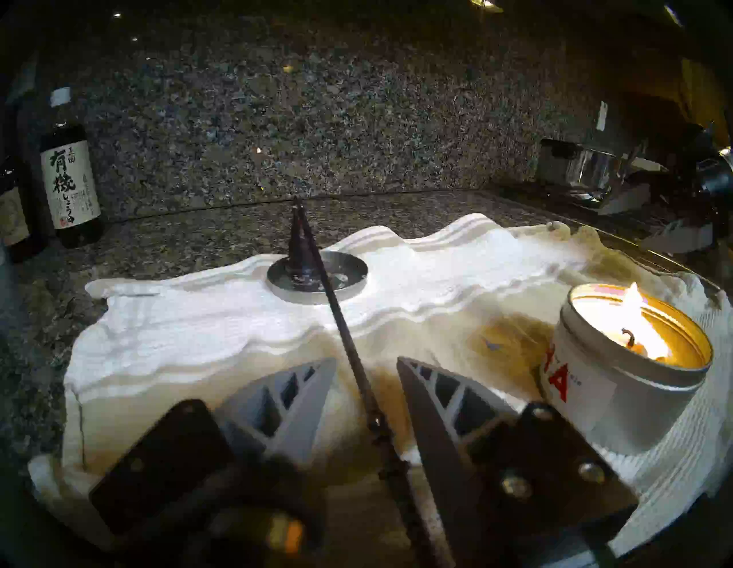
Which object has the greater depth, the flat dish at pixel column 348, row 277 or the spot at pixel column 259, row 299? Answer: the flat dish at pixel column 348, row 277
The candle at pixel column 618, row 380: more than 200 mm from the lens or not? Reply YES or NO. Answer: NO
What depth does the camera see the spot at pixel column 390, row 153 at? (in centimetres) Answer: 54.7 cm
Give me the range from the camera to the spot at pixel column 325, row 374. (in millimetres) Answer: 105 mm
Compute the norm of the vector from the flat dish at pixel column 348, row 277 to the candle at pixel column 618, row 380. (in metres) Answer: 0.183 m
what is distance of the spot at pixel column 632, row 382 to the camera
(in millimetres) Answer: 89 mm
